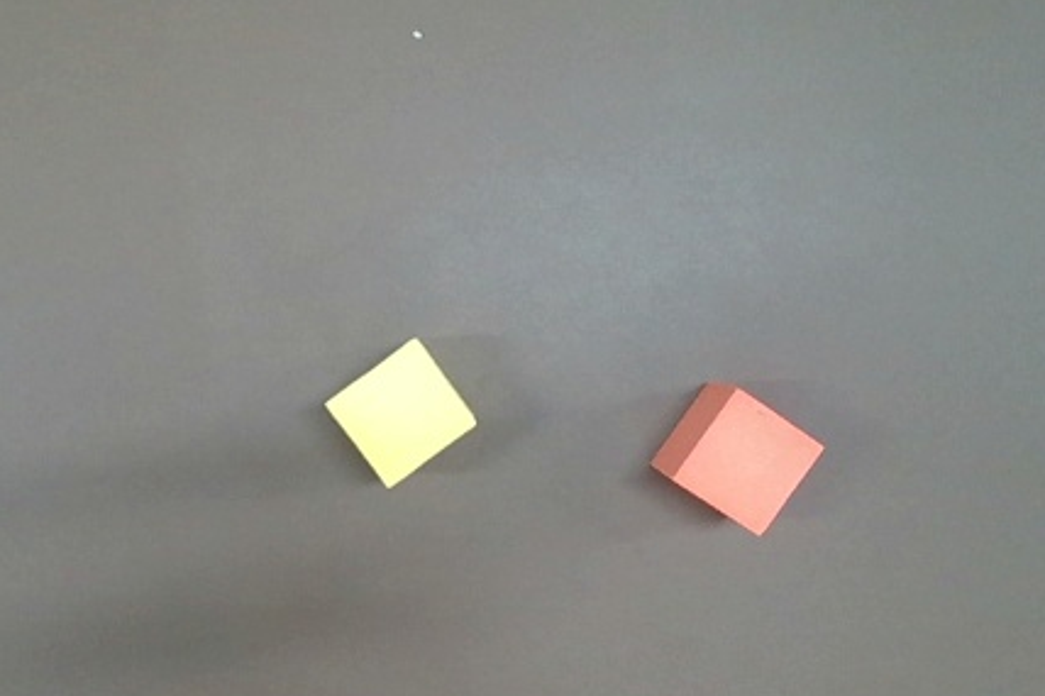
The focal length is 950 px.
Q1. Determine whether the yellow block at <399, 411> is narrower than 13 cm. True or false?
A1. True

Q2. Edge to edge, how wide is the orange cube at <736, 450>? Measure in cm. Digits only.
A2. 7.2

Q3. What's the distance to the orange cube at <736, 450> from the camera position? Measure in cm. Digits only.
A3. 52.6

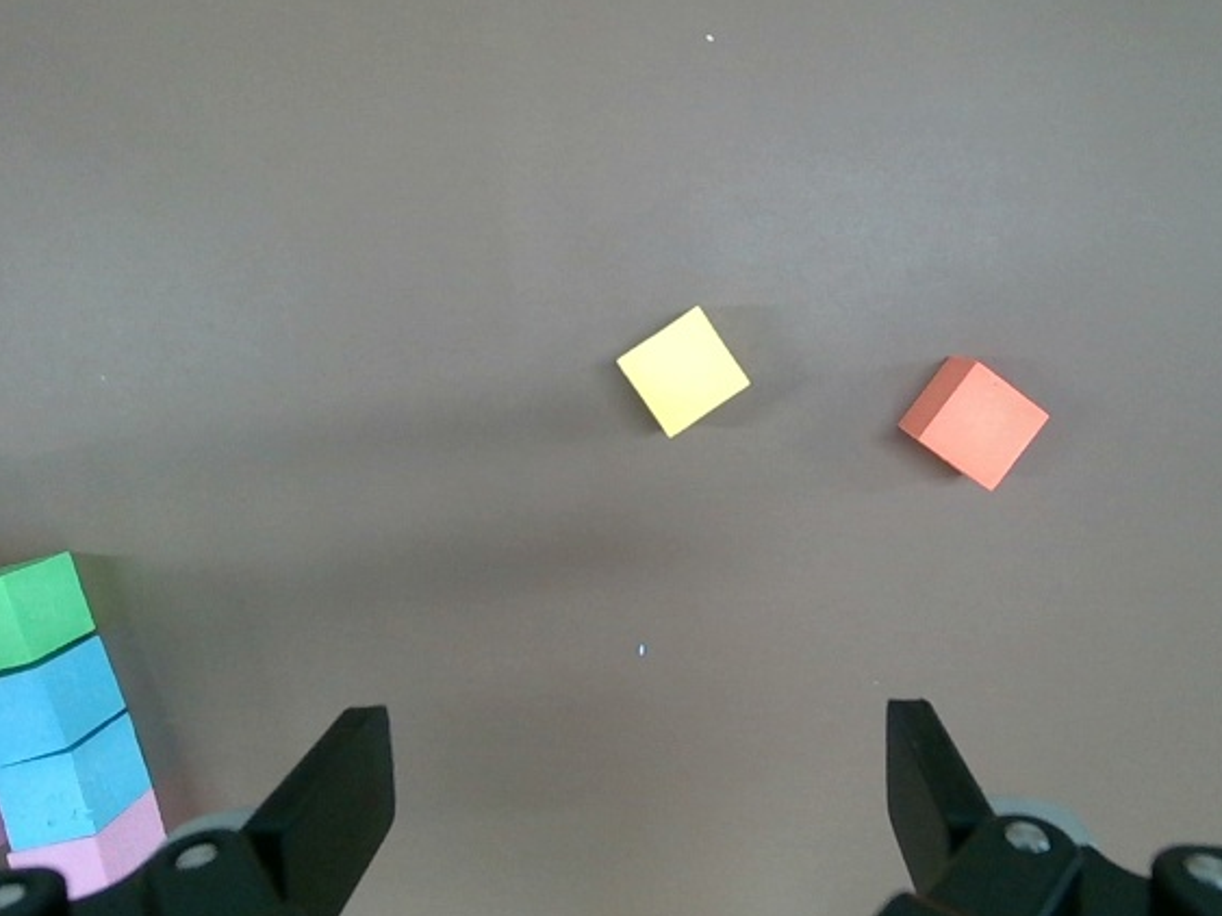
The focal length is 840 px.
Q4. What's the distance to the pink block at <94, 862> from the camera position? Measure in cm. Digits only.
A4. 57.0

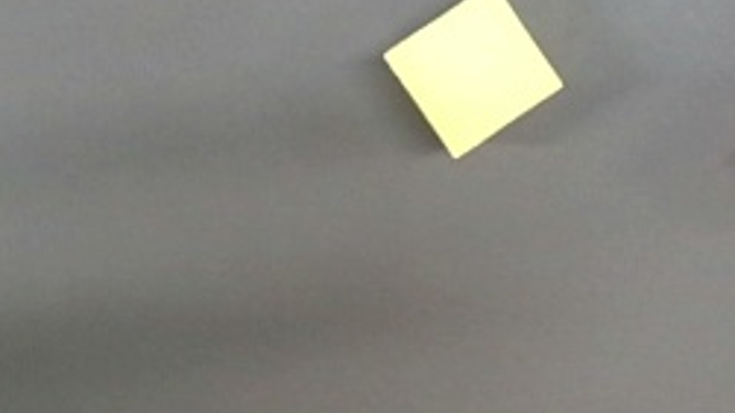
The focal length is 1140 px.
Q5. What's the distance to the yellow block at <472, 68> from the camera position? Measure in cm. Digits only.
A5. 52.9

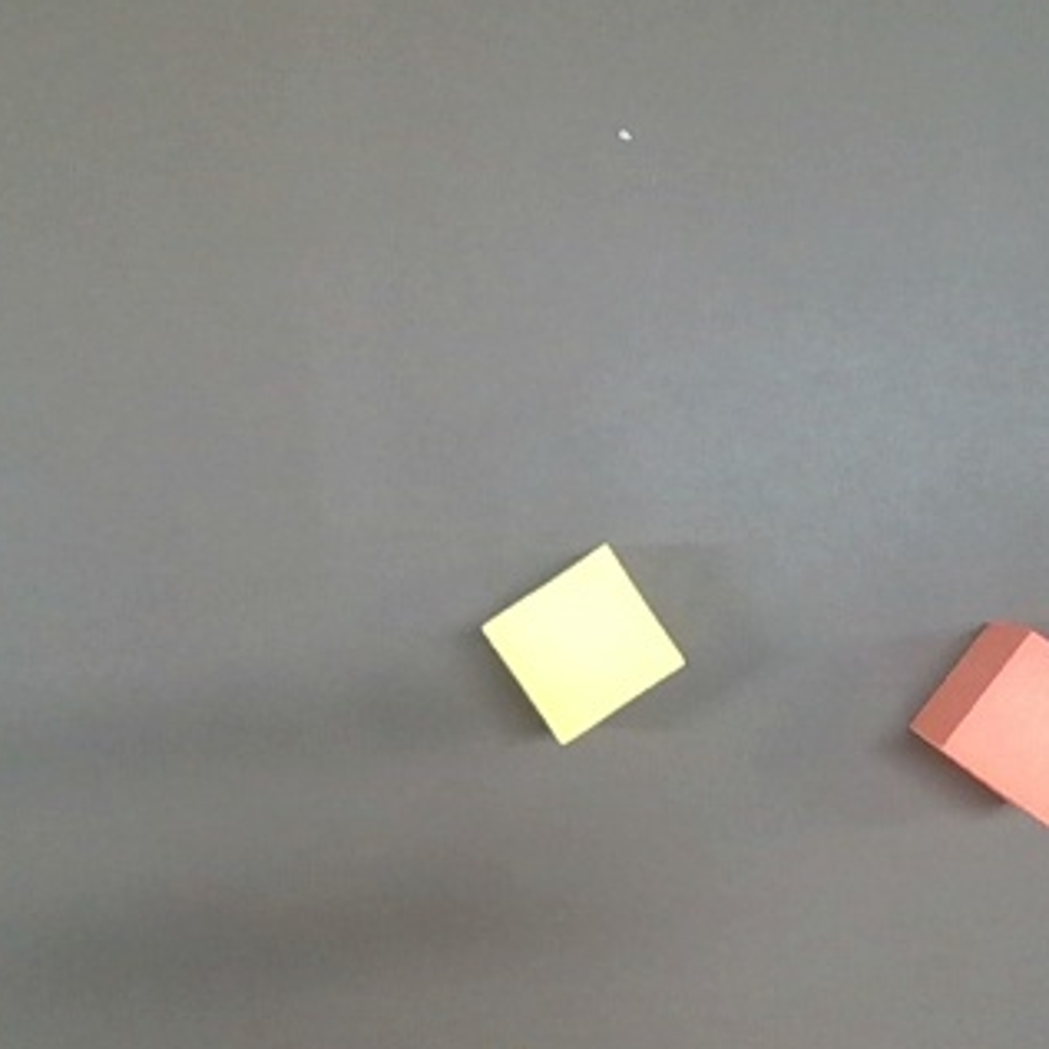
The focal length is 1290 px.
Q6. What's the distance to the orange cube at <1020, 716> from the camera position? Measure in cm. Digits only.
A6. 53.7

